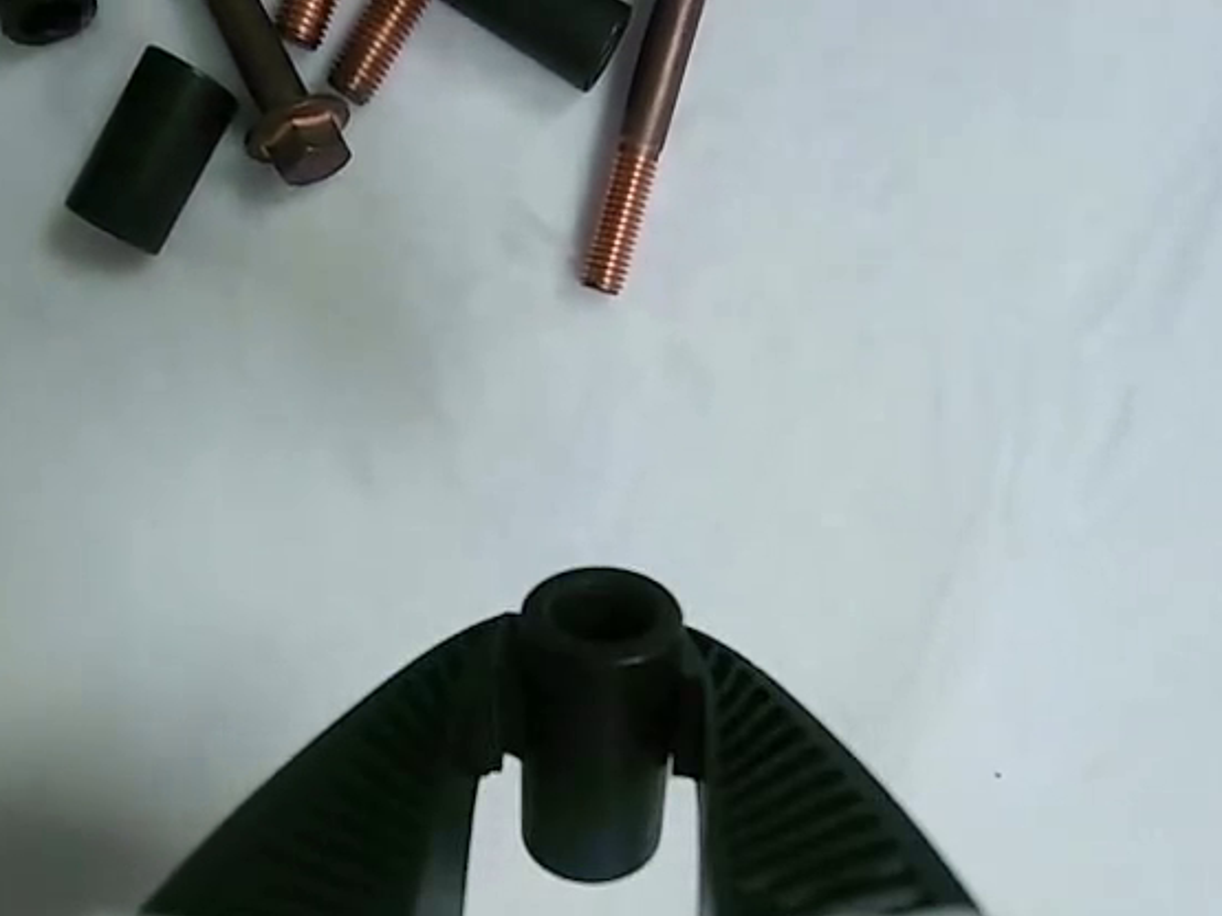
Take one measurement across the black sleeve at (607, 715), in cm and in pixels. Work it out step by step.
Real span ≈ 4.3 cm
Endpoints: (607, 569), (607, 881)
Apparent span = 881 − 569 = 312 px
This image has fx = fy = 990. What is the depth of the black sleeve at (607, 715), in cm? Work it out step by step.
Distance from the camera = focal length × real span ÷ apparent span = 990 × 4.3 ÷ 312 = 13.6 cm
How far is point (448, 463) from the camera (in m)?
0.206
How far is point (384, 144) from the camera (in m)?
0.199
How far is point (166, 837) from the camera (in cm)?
20.8
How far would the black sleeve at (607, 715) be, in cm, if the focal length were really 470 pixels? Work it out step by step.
Distance from the camera = focal length × real span ÷ apparent span = 470 × 4.3 ÷ 312 = 6.5 cm
